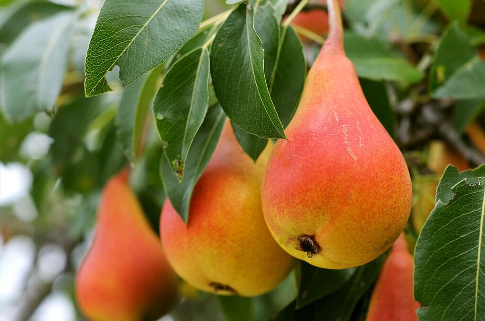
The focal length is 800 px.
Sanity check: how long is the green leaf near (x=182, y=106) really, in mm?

Somewhere around 66 mm.

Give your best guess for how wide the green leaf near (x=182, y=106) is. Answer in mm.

Close to 27 mm.

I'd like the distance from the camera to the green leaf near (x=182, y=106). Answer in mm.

Somewhere near 405 mm.

